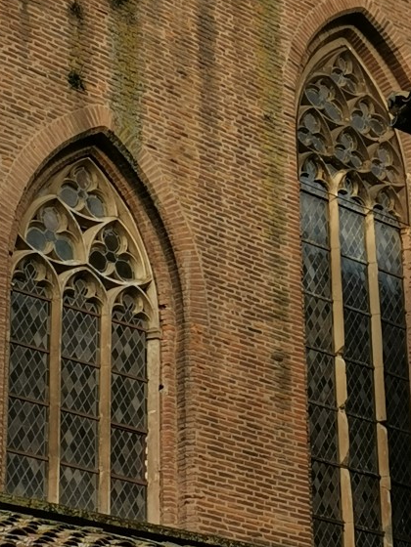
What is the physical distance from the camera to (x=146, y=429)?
1663cm

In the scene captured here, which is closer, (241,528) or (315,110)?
(241,528)

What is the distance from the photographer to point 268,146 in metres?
18.4

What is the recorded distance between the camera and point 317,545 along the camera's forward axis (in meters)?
17.3

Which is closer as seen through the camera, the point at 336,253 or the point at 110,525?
the point at 110,525

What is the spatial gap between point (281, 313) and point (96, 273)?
1.93 metres

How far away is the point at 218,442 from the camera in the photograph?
1660 cm

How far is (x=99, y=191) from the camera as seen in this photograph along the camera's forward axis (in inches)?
680

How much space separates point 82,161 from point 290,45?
3122mm

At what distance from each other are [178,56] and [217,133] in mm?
844

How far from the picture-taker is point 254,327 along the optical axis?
1735cm

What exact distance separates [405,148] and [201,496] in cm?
562

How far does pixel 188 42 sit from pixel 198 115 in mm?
790

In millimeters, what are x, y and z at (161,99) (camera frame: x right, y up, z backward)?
(-415, 1667, -17594)

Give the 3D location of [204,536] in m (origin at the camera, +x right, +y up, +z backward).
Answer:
(-0.01, -2.18, -15.23)

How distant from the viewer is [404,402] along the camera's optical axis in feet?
61.9

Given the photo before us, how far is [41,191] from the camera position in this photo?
16.7 m

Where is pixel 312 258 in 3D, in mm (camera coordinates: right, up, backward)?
(1089, 154, -18706)

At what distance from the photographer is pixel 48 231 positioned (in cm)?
1674

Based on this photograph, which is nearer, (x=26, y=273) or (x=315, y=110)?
(x=26, y=273)

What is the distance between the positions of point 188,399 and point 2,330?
1.97 m
